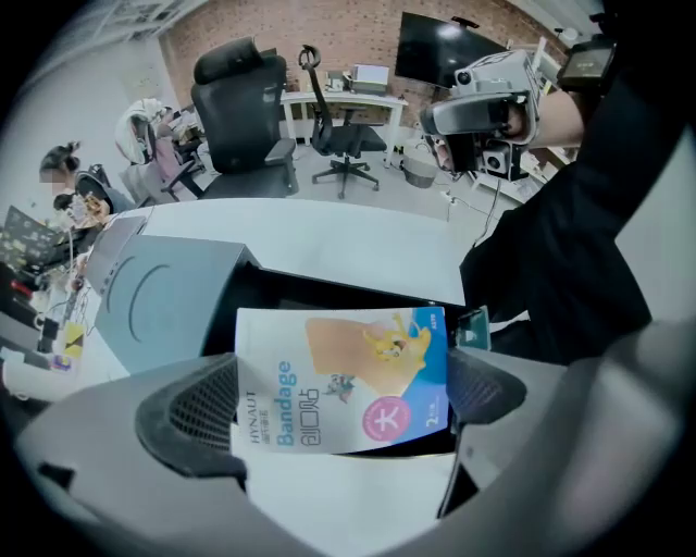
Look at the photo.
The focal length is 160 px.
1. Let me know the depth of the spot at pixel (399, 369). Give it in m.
0.083 metres
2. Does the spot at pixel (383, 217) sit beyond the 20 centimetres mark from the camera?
yes
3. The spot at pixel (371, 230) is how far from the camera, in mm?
230 millimetres
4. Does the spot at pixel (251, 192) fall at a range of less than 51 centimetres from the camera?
no
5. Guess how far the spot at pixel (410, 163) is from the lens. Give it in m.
1.398 metres
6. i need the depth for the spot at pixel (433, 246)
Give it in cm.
22.2 centimetres
